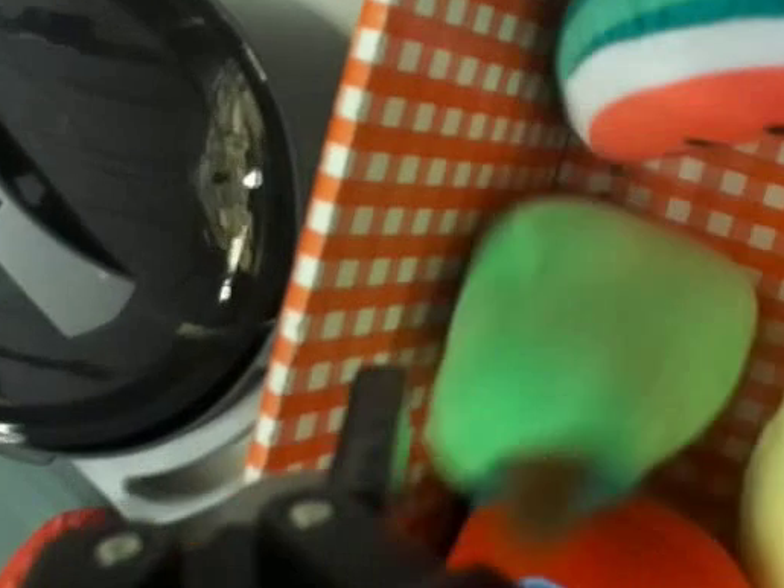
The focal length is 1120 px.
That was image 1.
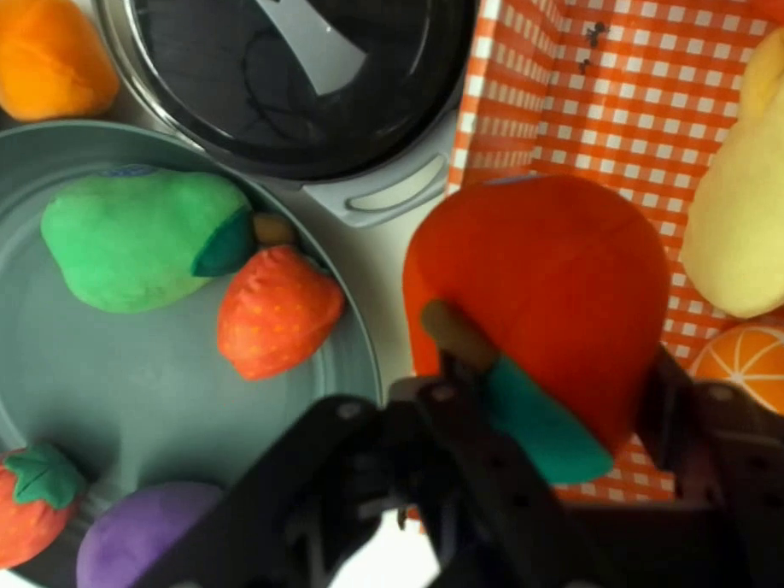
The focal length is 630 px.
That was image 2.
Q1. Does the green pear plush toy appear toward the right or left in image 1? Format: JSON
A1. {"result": "right"}

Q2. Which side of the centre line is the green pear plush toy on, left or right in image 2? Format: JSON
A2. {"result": "left"}

